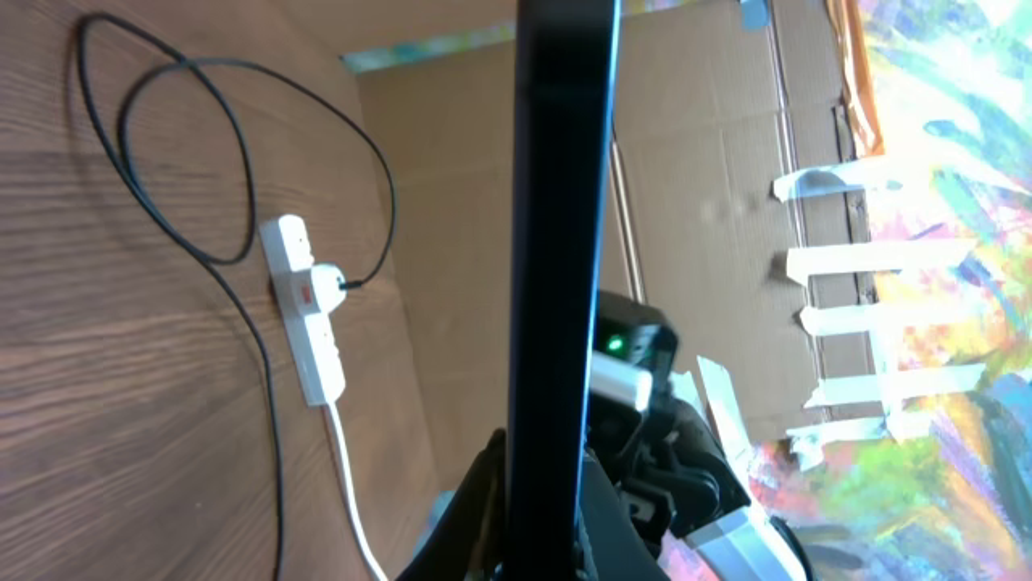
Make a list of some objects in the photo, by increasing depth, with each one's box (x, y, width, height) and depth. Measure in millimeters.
- white power plug: [260, 215, 87, 192], 529 mm
- brown cardboard sheet: [360, 0, 506, 487], 919 mm

